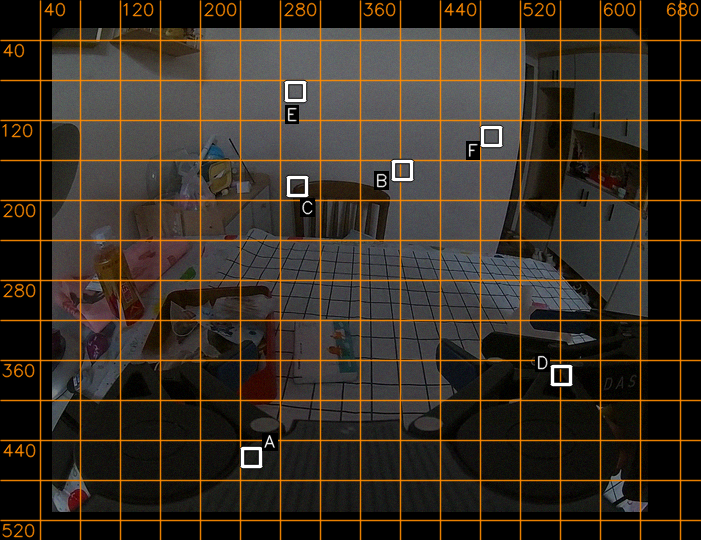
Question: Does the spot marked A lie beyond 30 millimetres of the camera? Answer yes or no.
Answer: yes

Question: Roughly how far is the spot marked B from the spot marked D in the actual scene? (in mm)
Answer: They're about 1342 millimetres apart.

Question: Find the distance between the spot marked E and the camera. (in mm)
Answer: Estimated at 1068 millimetres.

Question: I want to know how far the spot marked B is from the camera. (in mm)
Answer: About 1275 millimetres from the camera.

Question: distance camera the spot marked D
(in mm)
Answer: Around 68 millimetres.

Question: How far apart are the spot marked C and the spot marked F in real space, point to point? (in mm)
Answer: Just about 1020 millimetres.

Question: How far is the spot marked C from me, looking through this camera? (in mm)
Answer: The depth is 1236 millimetres.

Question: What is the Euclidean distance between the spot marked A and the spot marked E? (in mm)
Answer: 1372 millimetres

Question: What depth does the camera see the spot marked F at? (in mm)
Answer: 1164 millimetres, roughly.

